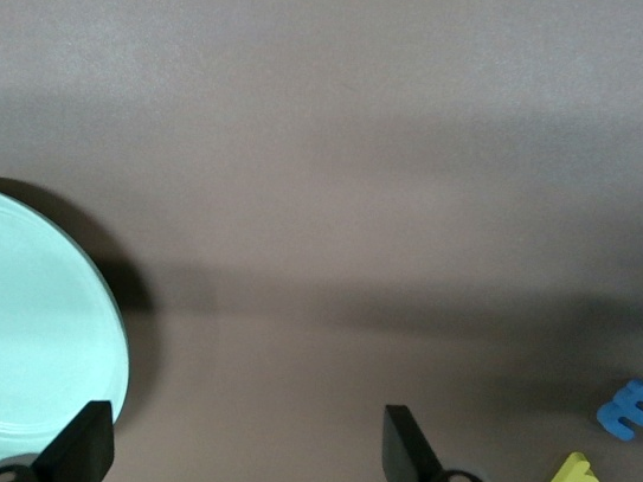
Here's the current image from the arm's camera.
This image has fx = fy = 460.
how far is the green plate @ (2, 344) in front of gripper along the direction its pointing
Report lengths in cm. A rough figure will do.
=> 14 centimeters.
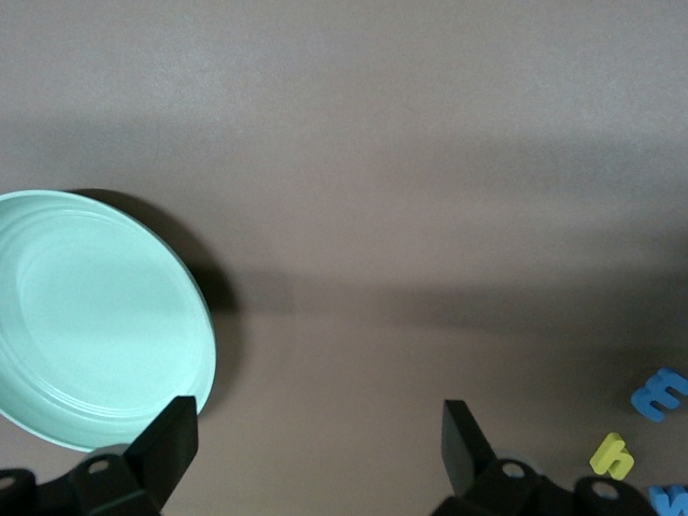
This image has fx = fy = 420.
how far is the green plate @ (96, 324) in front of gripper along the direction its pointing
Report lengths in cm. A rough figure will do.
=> 14 centimeters.
